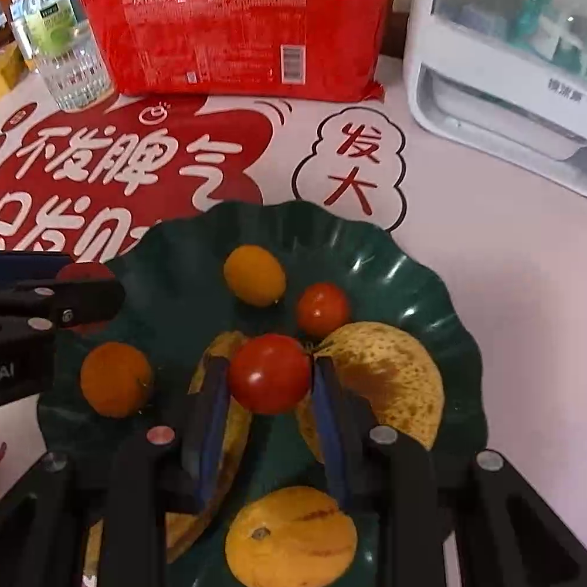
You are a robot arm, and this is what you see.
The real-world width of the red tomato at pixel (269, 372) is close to 0.027 m.
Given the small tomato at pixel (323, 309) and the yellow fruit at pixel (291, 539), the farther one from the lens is the small tomato.
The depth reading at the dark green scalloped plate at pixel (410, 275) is 0.192 m.
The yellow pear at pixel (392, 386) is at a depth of 0.126 m.
